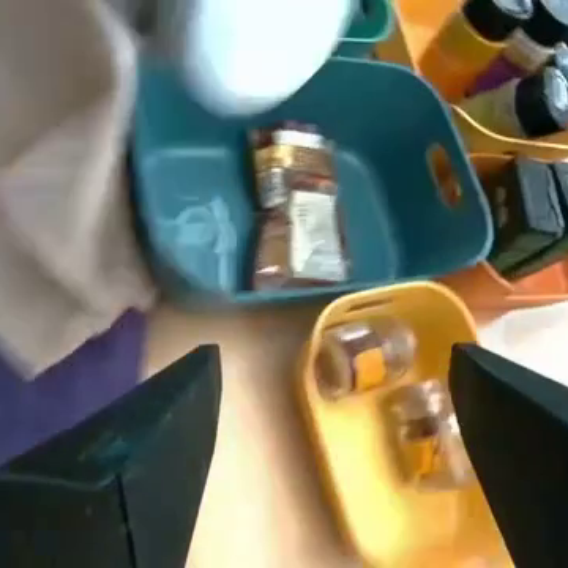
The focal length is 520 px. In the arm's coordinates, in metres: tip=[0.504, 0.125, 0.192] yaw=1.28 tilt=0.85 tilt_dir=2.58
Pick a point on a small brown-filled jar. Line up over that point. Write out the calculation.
Small brown-filled jar: pixel (366, 355)
Going straight down, the gripper lands at: (196, 470)
Error right in the image ≈ 0.089 m
Error up in the image ≈ 0.063 m
Image right, in the arm's axes = (cos(yaw), sin(yaw)) = (cos(1.28), sin(1.28)) = (0.287, 0.958)
Image up, in the arm's axes = (-sin(yaw), cos(yaw)) = (-0.958, 0.287)
Move = error right · image right + error up · image up = 0.089 · (0.287, 0.958) + 0.063 · (-0.958, 0.287) = (-0.035, 0.103) m
Target = tip + move = (0.504, 0.125) + (-0.035, 0.103) = (0.469, 0.228) m
Distance to move = √((-0.035)² + 0.103²) = 0.109 m
Lined up already (within 0.02 m)? 0.109 ≥ 0.02, so no
